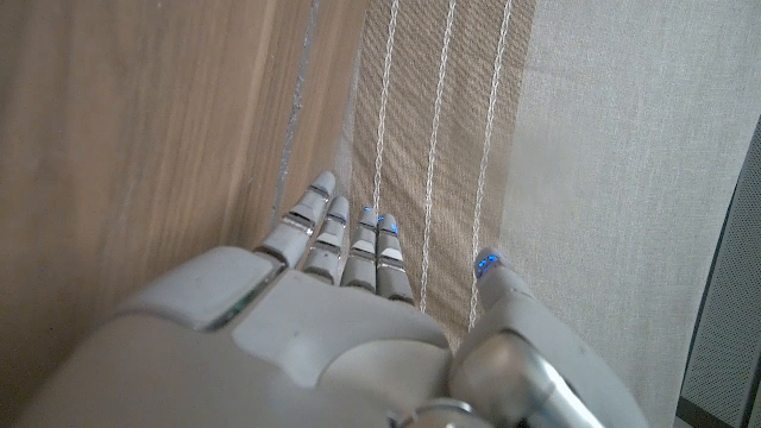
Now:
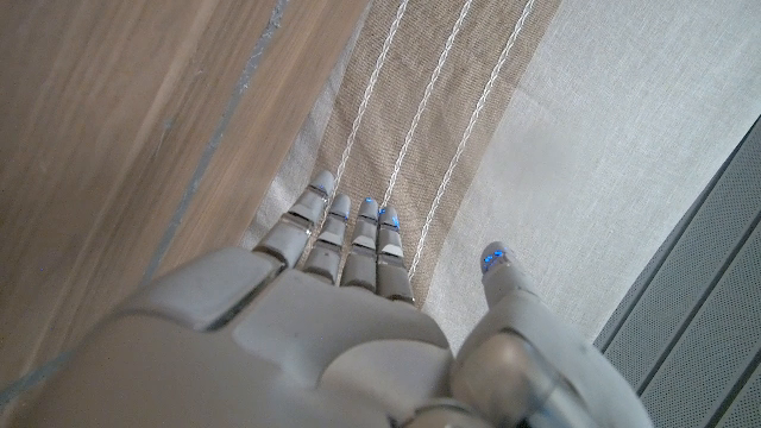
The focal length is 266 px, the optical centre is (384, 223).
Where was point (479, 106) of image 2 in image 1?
[492, 101]
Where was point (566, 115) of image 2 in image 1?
[585, 75]
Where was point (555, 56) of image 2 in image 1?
[554, 24]
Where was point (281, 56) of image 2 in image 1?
[305, 132]
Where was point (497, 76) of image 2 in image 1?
[501, 66]
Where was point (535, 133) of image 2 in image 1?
[558, 105]
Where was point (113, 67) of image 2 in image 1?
[190, 213]
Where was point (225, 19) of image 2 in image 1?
[262, 123]
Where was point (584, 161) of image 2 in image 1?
[620, 112]
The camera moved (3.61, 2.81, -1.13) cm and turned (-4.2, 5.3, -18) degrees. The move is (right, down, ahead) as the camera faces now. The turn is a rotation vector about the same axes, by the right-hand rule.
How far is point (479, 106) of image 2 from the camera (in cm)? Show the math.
Same point in image 1: (492, 101)
Lens distortion: small, but non-square pixels can throw off triangulation
Estimated depth ≈ 53.5 cm
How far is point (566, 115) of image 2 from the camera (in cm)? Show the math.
Same point in image 1: (585, 75)
Lens distortion: small, but non-square pixels can throw off triangulation
Estimated depth ≈ 55.0 cm
